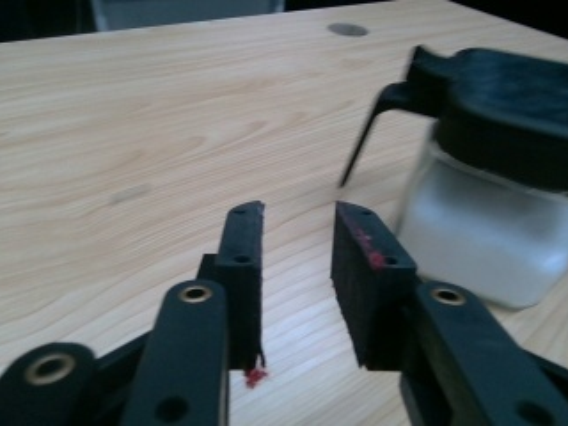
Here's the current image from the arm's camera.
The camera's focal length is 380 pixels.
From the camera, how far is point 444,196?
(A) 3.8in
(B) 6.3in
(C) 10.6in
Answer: B
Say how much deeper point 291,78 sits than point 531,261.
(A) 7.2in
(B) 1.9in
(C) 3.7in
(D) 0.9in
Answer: A
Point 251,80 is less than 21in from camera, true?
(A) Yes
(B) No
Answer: A
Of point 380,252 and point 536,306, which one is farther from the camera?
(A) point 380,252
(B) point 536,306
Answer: B
